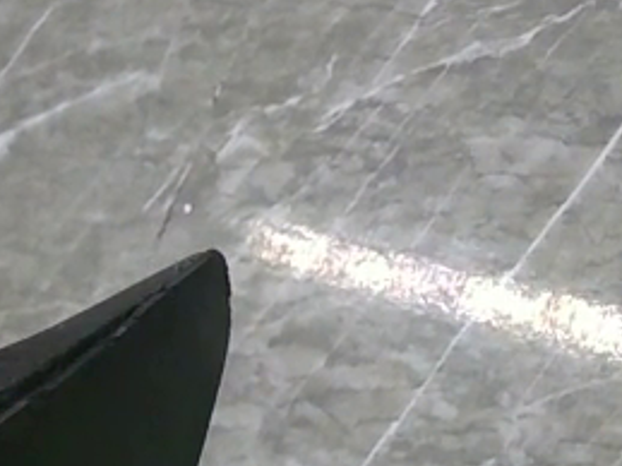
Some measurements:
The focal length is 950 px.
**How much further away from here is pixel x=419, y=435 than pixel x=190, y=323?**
~214 millimeters

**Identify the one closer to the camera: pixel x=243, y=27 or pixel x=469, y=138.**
pixel x=469, y=138

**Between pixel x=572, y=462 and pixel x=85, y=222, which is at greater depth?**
pixel x=85, y=222

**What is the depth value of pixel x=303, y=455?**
~374 millimeters

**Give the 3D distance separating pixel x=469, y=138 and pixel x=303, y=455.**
~138 millimeters

